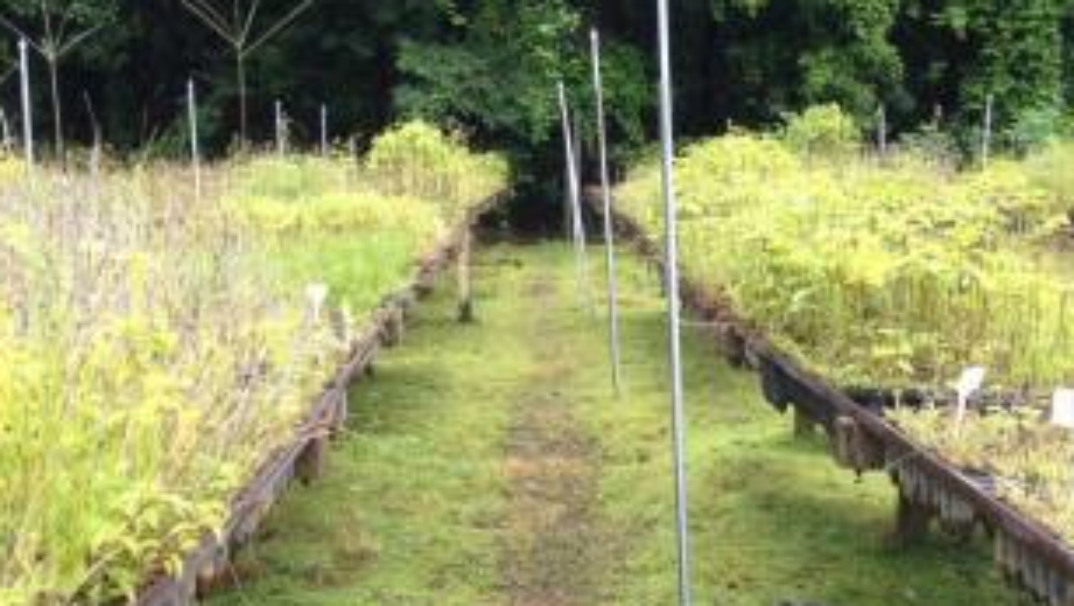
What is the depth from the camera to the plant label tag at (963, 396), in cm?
454.5
